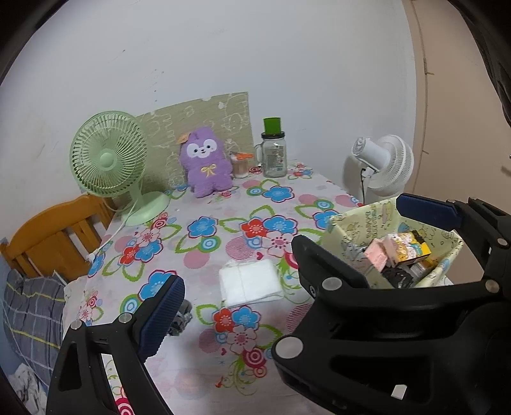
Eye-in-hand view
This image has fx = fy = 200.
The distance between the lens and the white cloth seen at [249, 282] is 0.278 metres.
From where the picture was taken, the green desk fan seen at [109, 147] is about 0.319 metres away.
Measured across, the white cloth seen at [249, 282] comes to 0.087 metres.
